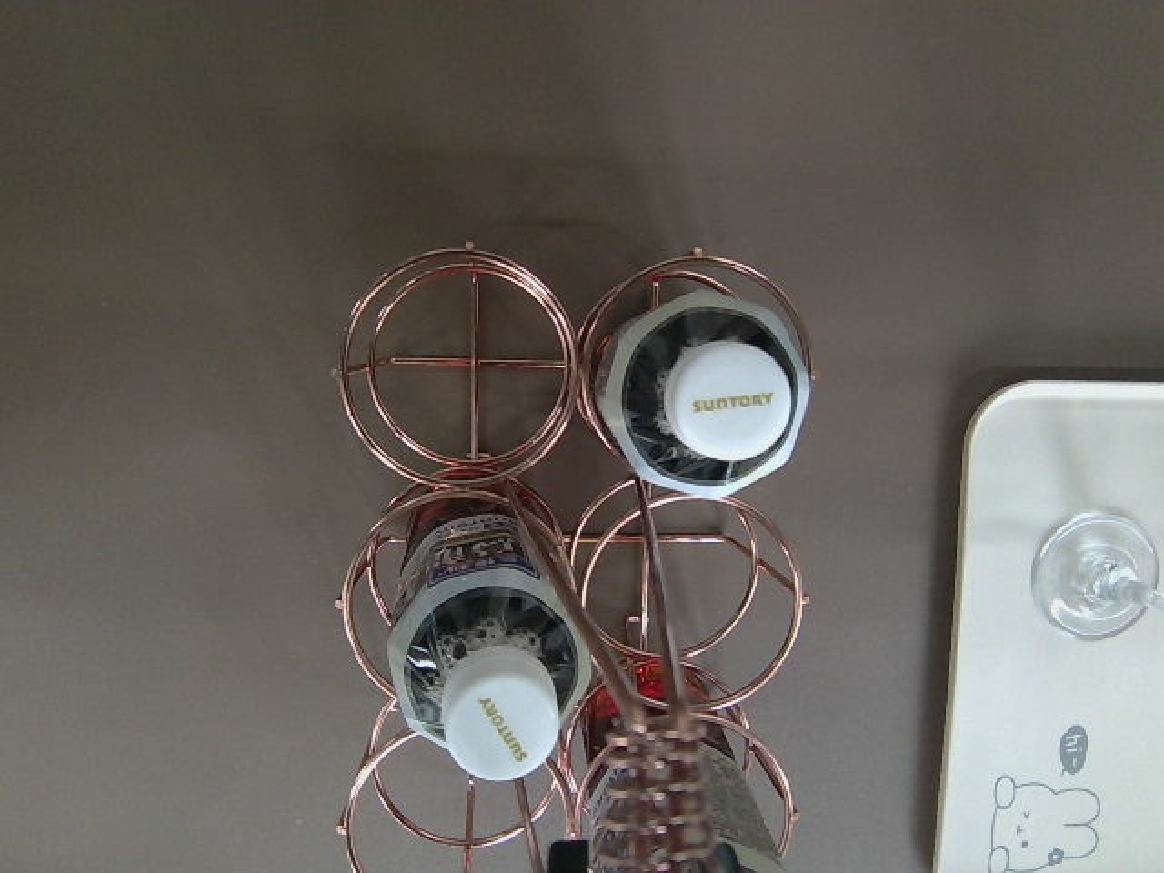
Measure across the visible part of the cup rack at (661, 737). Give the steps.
Actual size: about 22.5 cm
Edge pixels: (355, 557), (796, 561)
Size in the image = sqrt((796 - 355)^2 + (561 - 557)^2) = 441 px
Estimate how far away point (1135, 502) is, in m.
0.450
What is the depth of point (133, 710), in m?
0.426
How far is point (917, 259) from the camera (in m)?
0.428
